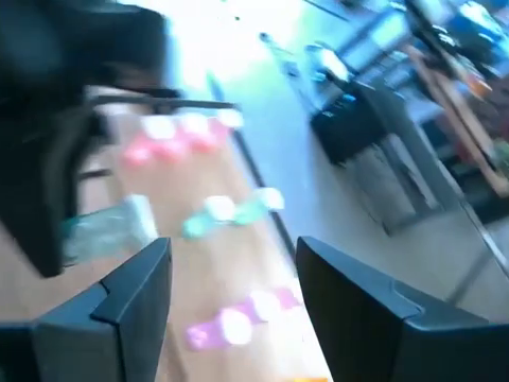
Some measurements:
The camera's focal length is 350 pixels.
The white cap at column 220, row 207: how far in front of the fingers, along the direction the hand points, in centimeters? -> 21.3
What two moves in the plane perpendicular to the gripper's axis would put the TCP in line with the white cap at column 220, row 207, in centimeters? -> 0.2 to the right; 7.6 down
